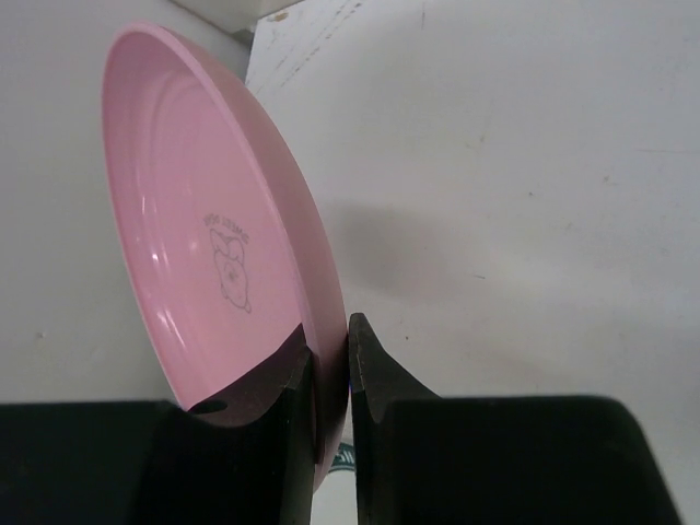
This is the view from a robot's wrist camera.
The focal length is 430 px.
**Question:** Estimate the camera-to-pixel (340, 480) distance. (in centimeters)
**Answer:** 36.1 cm from the camera.

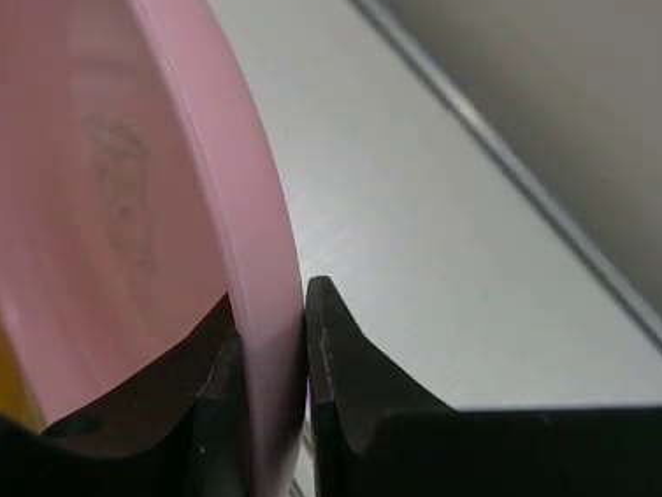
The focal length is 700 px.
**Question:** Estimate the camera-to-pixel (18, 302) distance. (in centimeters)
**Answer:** 24.7 cm from the camera.

